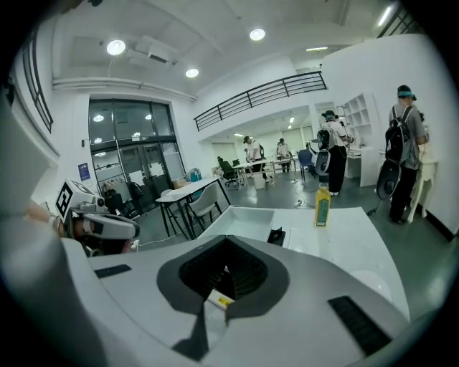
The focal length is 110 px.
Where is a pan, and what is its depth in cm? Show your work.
Position in the image: (248, 221)
Opposite edges: (214, 220), (271, 225)
Size in pixels = √((271 − 214)² + (225 − 220)²) = 57 px
Actual size ≈ 17.9 cm
Distance = focal length × actual size / size in pixels = 110 × 17.9 / 57 = 34.5 cm
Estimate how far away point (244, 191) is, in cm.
322.9
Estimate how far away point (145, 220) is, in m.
2.743
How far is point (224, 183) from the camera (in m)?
4.860
